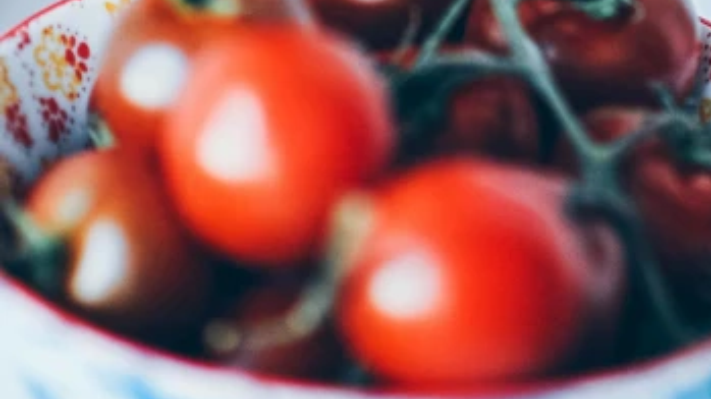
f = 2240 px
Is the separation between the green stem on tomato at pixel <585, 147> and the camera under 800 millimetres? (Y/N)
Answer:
Y.
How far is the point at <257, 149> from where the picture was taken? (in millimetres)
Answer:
~346 millimetres.
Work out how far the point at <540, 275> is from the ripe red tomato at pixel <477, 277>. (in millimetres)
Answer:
~10 millimetres.
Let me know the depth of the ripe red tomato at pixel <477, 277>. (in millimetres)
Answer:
~337 millimetres.
